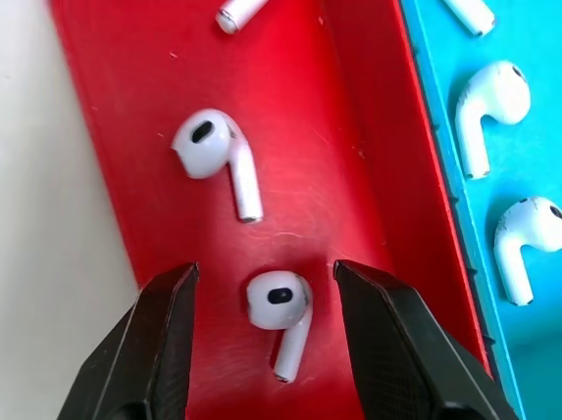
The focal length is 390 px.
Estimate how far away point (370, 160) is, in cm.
11.2
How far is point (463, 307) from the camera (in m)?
0.091
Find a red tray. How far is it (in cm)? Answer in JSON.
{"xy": [317, 80], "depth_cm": 11.2}
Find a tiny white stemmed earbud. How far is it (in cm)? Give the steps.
Location: (280, 294)
Endpoints: (280, 271), (280, 379)
Size in the image = 379 − 271 = 108 px
True size ≈ 3.0 cm
Depth = focal length × true size / size in the image = 390 × 3.0 / 108 = 10.8 cm
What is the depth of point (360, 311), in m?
0.082
